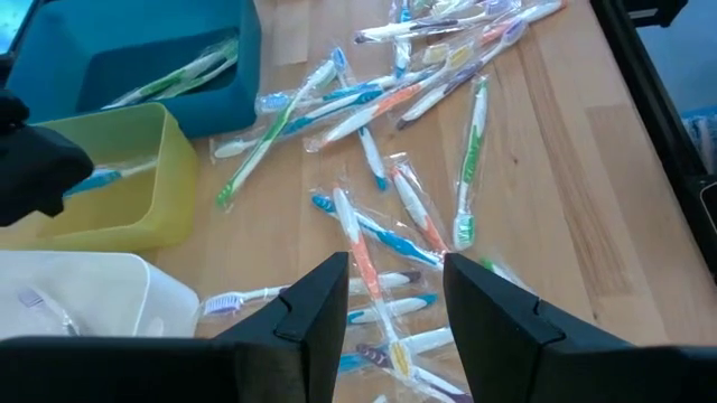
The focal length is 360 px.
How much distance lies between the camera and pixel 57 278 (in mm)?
328

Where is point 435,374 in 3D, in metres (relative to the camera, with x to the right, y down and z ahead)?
(0.054, 0.126, 0.267)

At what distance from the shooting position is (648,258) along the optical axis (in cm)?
28.8

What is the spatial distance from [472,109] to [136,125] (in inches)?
13.16

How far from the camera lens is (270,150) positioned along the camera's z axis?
0.376 meters

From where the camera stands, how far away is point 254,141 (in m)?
0.375

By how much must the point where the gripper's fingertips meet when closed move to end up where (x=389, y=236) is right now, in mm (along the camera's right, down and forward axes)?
(13, 8, 201)

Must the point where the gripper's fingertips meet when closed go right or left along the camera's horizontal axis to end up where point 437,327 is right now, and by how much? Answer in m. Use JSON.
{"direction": "right", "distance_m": 0.049}

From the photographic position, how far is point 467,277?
0.284ft

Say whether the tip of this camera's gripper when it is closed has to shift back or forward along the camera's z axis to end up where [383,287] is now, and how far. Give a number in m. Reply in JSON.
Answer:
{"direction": "forward", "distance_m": 0.190}

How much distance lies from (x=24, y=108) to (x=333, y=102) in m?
0.242

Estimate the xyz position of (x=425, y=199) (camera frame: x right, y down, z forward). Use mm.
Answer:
(57, -5, 327)

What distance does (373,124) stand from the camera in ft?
1.222

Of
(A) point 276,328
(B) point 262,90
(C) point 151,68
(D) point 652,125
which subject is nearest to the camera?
(A) point 276,328

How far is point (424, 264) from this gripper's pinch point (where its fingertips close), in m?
0.200

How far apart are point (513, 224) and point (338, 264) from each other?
0.258 meters

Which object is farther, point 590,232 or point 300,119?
point 300,119

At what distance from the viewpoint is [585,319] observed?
275 millimetres

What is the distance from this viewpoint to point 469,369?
86 millimetres

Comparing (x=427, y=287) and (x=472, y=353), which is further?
(x=427, y=287)

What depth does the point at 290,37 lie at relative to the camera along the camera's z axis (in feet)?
1.462

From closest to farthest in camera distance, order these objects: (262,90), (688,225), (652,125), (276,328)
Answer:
(276,328) < (688,225) < (652,125) < (262,90)

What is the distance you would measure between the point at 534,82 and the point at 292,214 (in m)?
0.281

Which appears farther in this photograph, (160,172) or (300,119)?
(300,119)

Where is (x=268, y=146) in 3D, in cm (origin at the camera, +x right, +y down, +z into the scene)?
(-9.3, -5.9, 36.3)

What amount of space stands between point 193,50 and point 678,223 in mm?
544

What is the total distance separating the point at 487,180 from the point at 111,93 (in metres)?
0.454
